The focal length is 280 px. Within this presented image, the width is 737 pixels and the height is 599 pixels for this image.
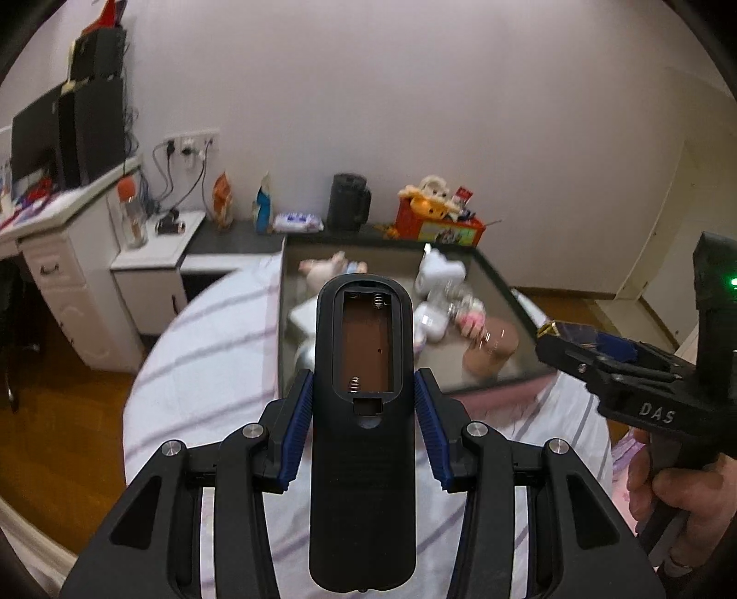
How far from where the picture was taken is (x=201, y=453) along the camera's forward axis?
68 millimetres

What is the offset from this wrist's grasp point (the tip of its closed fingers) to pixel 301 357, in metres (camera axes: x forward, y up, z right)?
(0.096, -0.010, -0.049)

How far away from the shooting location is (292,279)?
1.160ft

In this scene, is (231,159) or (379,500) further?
(231,159)

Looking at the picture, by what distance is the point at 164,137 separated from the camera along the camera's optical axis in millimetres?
777

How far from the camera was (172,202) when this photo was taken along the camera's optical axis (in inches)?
37.76

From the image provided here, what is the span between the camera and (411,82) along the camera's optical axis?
0.838 m

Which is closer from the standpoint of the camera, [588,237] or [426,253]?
[426,253]

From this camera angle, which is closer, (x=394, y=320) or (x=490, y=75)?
(x=394, y=320)

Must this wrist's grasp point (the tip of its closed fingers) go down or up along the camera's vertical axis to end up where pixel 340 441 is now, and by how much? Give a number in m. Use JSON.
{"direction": "down", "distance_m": 0.018}

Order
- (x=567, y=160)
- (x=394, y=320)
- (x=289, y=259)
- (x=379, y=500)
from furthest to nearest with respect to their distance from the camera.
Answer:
1. (x=567, y=160)
2. (x=289, y=259)
3. (x=394, y=320)
4. (x=379, y=500)

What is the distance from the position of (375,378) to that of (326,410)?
25 millimetres

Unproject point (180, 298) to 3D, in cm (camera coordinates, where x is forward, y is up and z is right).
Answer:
(86.1, 1.6, -64.1)

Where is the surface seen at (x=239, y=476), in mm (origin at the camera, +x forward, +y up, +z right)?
(57, -43, -31)

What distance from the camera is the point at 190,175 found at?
90.8 cm

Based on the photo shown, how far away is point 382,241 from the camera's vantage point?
37.2 cm

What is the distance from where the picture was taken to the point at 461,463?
6.7 centimetres

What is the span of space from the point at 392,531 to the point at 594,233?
2.302 meters

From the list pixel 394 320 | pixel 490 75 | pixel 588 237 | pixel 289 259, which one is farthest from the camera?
pixel 588 237

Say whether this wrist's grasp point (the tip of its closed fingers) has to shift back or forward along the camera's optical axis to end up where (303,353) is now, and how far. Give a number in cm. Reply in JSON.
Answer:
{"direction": "forward", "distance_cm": 9.8}

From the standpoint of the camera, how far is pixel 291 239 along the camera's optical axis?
342mm

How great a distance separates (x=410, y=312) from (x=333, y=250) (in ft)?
0.825

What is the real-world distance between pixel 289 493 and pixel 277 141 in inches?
43.31

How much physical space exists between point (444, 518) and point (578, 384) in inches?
10.56

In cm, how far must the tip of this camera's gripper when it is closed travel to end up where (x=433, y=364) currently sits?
18.0

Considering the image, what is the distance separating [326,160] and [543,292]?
5.803 ft

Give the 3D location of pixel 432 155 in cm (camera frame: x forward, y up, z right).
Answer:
(106.4, 62.6, 30.1)
